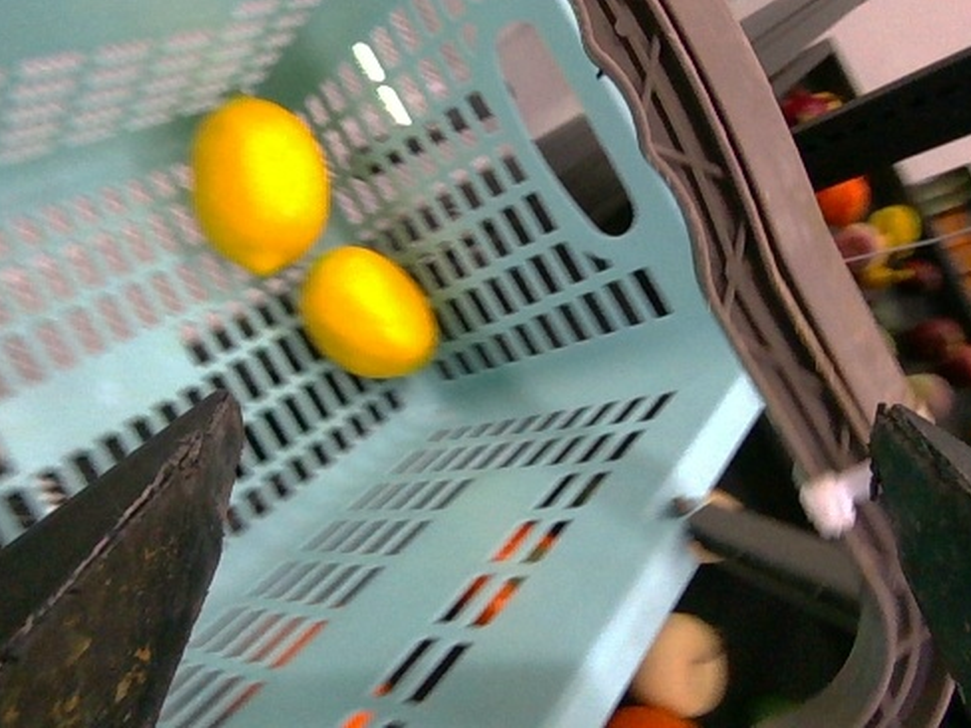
the lemon at x=259, y=170 grasp width (cm)	6.3
the lemon at x=259, y=170 depth (cm)	37.0
